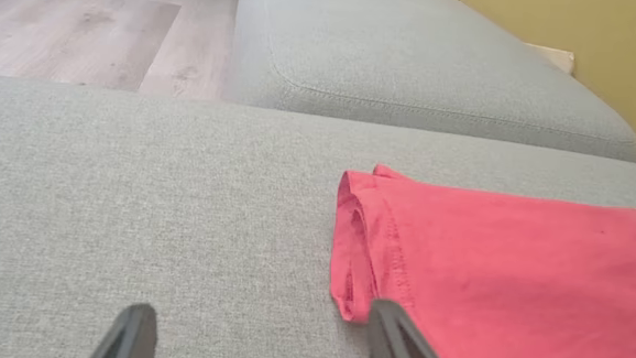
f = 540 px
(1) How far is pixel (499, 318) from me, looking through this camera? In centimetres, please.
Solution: 23.9 centimetres
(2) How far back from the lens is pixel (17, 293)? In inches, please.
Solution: 8.7 inches
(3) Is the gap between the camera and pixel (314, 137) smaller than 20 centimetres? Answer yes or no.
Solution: no
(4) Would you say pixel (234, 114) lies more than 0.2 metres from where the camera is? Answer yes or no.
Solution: yes
